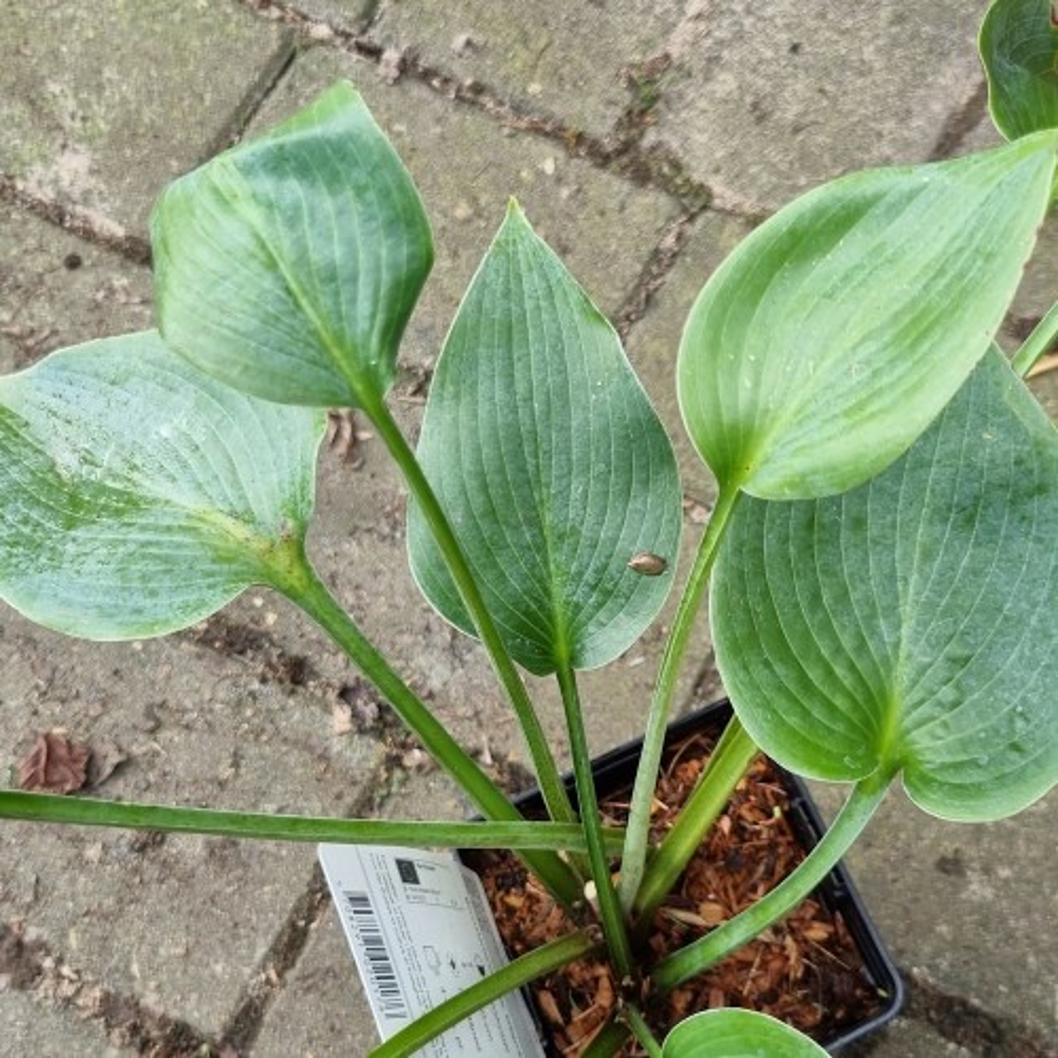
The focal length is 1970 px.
I'm wondering whether the paving stone at pixel 485,189 is less wide than 80mm.
A) Yes B) No
-> B
I want to know how far the green petiole at pixel 479,612 is from the camera.
A) 587mm B) 144mm C) 367mm D) 230mm
-> A
Length of the paving stone at pixel 485,189?
A) 195mm B) 93mm C) 407mm
-> A
Give me a length estimate for the barcode on label.
A) 19mm B) 28mm C) 41mm D) 61mm
-> C
